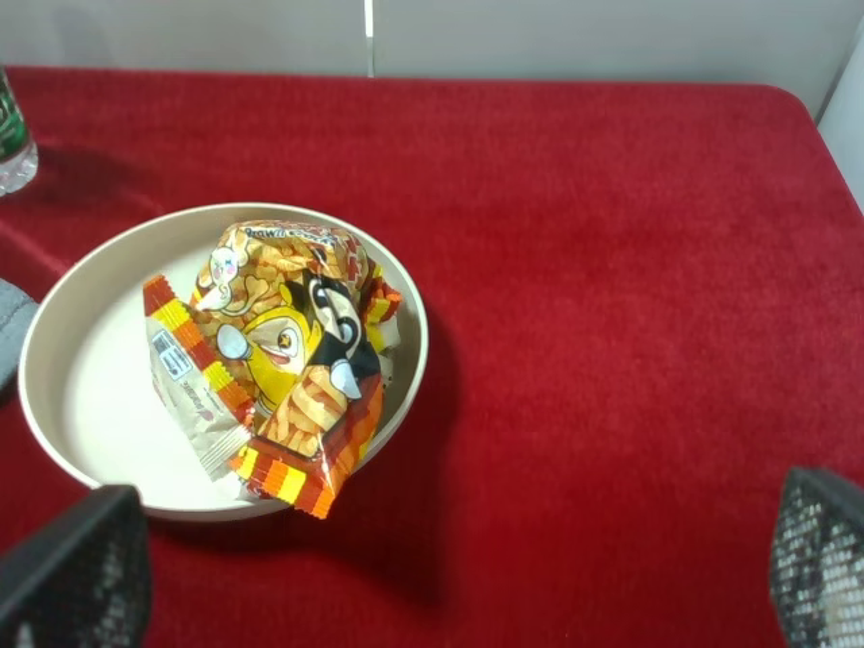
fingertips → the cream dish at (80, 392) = 37.2 centimetres
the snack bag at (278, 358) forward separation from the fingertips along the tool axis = 28.1 centimetres
